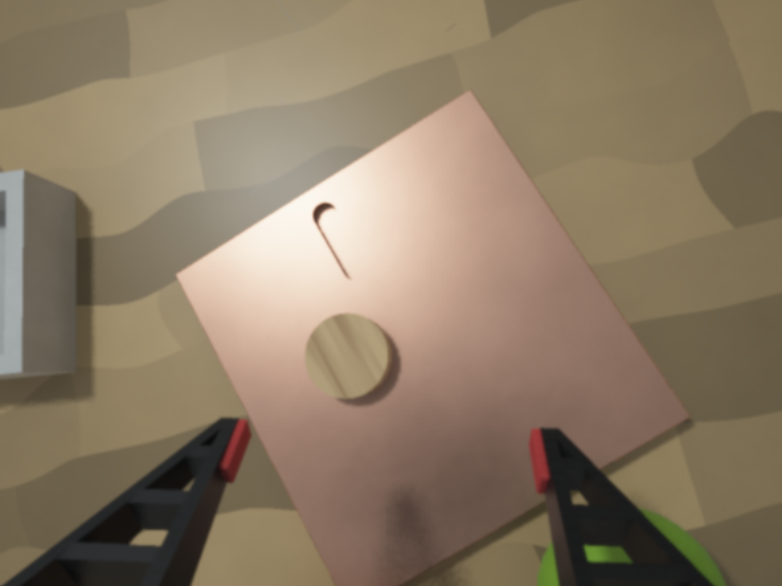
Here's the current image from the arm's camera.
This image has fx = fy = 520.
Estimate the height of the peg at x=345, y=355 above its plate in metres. 0.008 m.
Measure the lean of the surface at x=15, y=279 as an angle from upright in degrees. 89°.
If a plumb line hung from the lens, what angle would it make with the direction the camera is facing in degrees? 14°.
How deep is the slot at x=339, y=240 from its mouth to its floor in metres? 0.005 m.
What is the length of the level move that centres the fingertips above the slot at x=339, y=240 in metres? 0.074 m.
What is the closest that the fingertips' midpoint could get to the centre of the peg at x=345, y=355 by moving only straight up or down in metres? 0.034 m.
